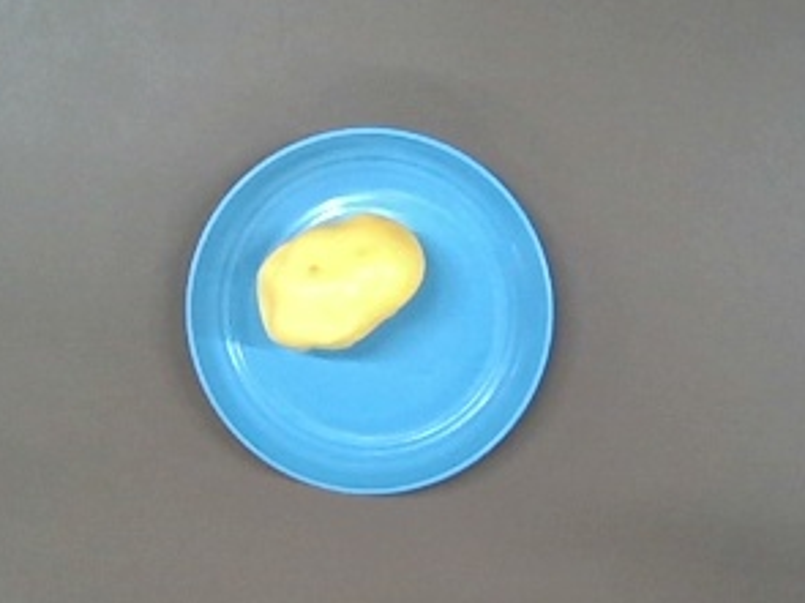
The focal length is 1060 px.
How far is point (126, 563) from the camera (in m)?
0.62
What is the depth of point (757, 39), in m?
0.57
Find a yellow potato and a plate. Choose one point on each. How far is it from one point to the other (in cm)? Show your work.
Yellow potato: at (339, 279), depth ~ 54.2 cm
Plate: at (388, 416), depth ~ 59.7 cm
Offset across the image ~ 7.7 cm
Depth offset = 59.7 - 54.2 = 5.5 cm
Total distance = sqrt(offset across the image**2 + depth offset**2) = sqrt(7.7**2 + 5.5**2) = 9.5 cm
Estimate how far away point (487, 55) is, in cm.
57.6
